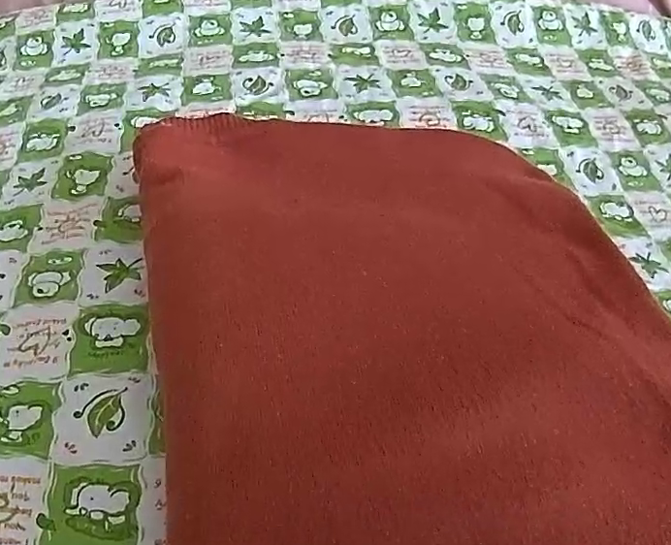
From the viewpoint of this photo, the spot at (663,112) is 474mm away.
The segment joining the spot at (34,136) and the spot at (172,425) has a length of 300mm.
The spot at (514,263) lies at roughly 276mm from the camera.
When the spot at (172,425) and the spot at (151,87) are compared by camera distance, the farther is the spot at (151,87).
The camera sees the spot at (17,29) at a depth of 494mm.
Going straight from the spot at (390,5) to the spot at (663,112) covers 267mm.
